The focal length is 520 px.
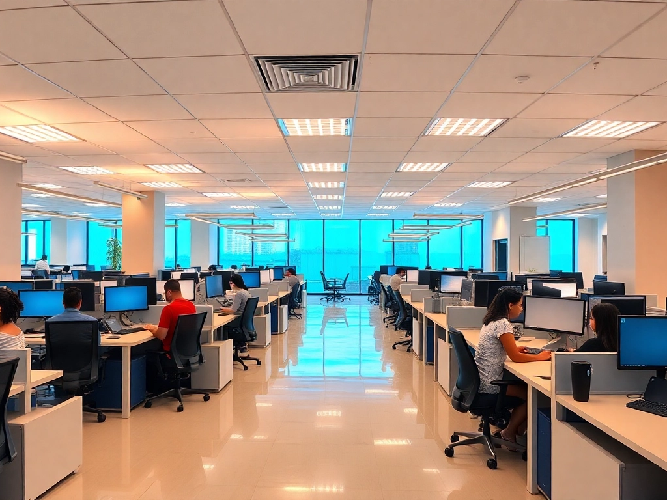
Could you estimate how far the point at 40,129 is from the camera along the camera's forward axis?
5890 millimetres

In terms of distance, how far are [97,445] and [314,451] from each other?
68.1 inches

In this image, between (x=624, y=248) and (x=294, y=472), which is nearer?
(x=294, y=472)

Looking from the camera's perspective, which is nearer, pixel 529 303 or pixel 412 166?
pixel 529 303

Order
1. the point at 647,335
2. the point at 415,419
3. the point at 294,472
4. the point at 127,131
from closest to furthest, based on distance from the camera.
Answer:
the point at 647,335 → the point at 294,472 → the point at 415,419 → the point at 127,131

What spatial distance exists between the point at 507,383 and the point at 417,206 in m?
11.8

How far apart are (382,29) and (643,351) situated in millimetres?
2489

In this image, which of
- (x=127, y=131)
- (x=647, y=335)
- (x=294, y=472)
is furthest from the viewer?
(x=127, y=131)

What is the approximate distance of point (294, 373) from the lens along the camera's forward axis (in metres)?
6.62

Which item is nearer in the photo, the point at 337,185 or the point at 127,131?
the point at 127,131

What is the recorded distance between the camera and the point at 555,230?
19.8 metres

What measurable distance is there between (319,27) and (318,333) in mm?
7590

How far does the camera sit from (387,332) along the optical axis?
10489 millimetres

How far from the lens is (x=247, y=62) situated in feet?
12.8

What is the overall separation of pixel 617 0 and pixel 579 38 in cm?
51

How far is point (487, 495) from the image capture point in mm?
3294

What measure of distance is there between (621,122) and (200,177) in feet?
21.9

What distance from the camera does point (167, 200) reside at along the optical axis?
529 inches

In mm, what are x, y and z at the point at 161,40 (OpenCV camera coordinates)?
(-1173, -1434, 3475)

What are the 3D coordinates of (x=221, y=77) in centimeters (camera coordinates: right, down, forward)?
(-92, -142, 422)

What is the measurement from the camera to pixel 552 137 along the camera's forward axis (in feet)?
21.3

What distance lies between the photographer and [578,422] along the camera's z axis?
119 inches

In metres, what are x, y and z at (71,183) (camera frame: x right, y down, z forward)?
(-5.40, -1.36, 10.38)
